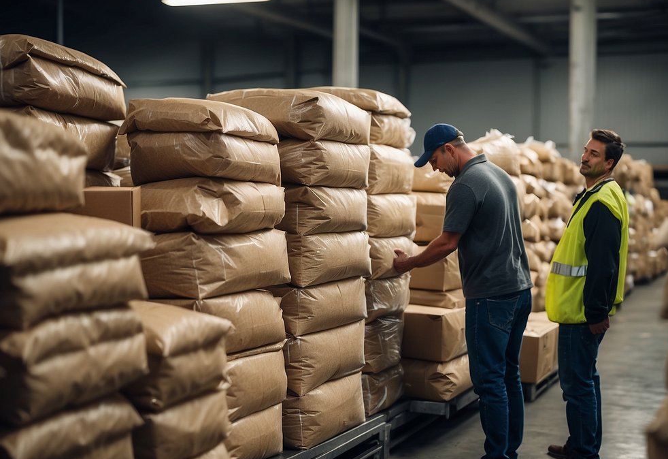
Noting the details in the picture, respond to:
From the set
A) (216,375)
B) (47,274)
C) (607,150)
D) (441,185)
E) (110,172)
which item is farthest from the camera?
(441,185)

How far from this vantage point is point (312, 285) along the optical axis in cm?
367

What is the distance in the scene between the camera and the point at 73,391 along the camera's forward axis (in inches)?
85.0

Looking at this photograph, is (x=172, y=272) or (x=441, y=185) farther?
(x=441, y=185)

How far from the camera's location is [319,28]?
16.0 metres

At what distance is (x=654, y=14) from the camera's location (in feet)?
51.0

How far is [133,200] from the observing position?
114 inches

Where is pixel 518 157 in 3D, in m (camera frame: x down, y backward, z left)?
(-0.56, -6.31, -1.44)

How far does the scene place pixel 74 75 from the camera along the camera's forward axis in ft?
9.87

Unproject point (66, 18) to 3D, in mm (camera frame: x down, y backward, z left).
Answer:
(-4113, -15695, 5230)

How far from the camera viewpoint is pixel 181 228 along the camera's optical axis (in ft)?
10.1

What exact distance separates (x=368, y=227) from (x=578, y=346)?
121 centimetres

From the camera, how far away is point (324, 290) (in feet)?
12.2

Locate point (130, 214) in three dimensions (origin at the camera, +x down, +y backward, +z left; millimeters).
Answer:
(-55, -2899, 735)

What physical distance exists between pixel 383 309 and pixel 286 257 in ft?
3.36

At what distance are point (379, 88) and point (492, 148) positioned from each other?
13.5m

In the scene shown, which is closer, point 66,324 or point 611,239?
point 66,324

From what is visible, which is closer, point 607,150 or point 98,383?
point 98,383

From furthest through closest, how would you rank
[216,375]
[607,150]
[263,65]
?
[263,65] > [607,150] > [216,375]

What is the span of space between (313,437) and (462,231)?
3.92 feet

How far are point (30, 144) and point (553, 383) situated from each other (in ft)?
16.8

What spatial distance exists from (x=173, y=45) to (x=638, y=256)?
1134cm

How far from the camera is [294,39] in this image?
1787 cm
